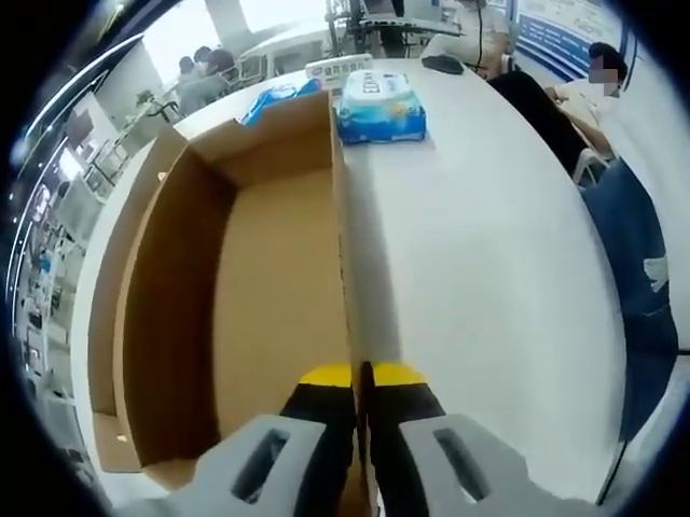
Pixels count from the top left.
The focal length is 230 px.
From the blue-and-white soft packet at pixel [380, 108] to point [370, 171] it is 3 in.
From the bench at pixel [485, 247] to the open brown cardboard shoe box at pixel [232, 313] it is 9 in.
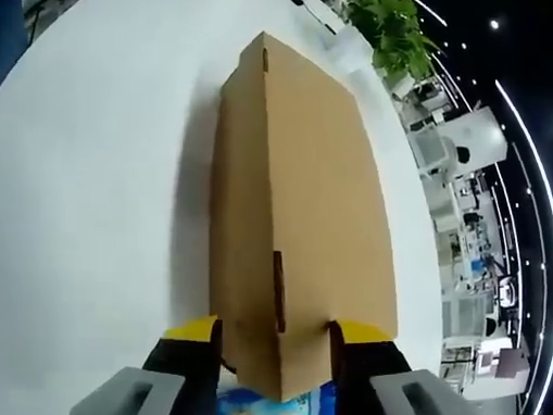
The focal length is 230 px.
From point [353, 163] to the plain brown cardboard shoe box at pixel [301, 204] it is 3 in.
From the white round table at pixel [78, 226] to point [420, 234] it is 30 in.
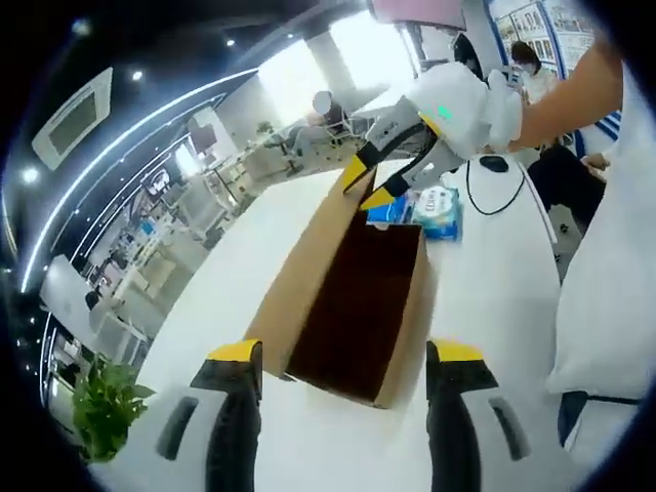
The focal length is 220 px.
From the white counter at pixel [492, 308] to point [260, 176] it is 167 in.
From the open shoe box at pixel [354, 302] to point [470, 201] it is 15 in.
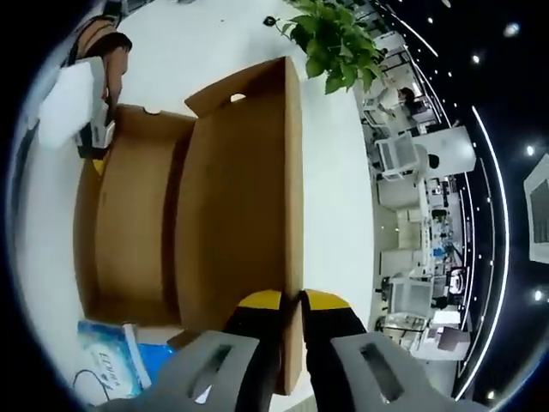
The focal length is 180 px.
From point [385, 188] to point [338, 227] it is 97 in.
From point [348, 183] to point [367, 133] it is 82 in.
